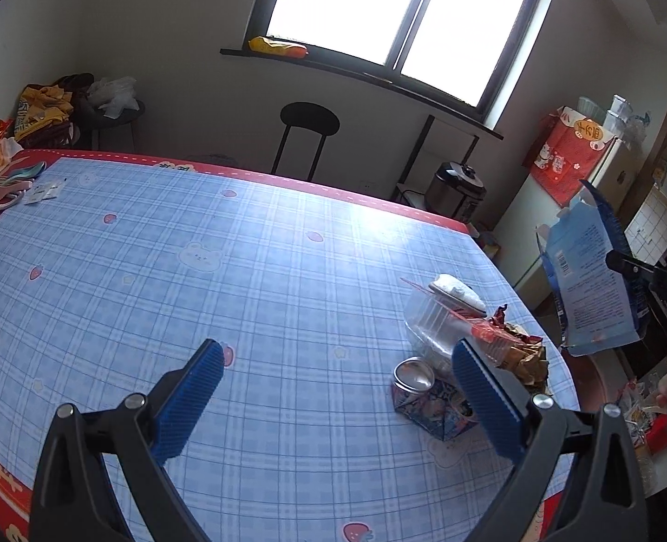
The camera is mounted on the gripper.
Depth-wise, which is further back, the crushed can at 416,374 or the spot at 275,75?
=> spot at 275,75
Depth of the spot at 563,225 from the viewer in m? A rough figure will do. Number only.
=> 0.25
Depth to the blue checked tablecloth at 200,267, please. (in m) A rough figure will do. Number only.
=> 0.36
Which is closer: the spot at 530,226, the spot at 278,196?
=> spot at 278,196
